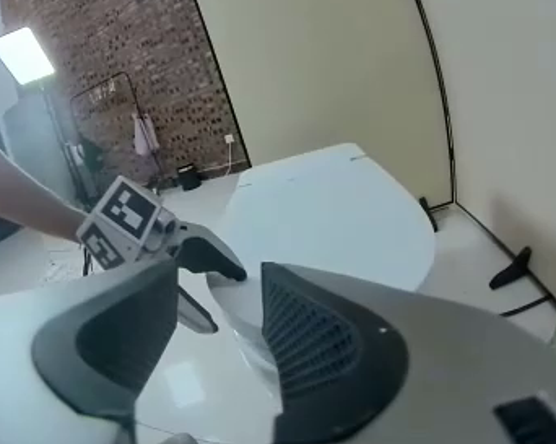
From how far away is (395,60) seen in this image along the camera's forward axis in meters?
0.817

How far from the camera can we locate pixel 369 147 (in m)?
1.001

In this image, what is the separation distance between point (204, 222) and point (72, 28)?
3.055 metres

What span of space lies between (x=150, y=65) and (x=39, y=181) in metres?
2.395

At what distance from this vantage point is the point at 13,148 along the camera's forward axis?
7.301ft

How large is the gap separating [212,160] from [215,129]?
359 millimetres

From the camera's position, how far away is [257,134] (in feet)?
3.258

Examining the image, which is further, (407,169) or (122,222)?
(407,169)

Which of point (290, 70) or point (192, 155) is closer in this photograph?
point (290, 70)

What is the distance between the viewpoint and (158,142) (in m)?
2.459

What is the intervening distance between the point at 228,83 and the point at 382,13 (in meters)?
0.693

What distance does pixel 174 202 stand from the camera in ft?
7.519

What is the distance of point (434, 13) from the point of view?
642mm

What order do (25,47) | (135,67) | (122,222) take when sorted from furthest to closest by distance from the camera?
(135,67) → (25,47) → (122,222)

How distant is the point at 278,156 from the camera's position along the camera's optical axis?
3.412ft

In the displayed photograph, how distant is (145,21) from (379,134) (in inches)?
104.42

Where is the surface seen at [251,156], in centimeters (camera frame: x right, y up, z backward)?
(-11.2, 28.0, -104.9)

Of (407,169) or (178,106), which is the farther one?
(178,106)

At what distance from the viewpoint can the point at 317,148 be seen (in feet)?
3.332

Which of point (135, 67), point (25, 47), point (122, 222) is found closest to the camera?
point (122, 222)

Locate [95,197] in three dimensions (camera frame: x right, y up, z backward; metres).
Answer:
(-2.536, 0.200, -2.887)

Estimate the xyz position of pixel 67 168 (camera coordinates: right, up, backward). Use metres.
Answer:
(-2.682, 0.525, -2.406)

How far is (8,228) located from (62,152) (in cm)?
154.4
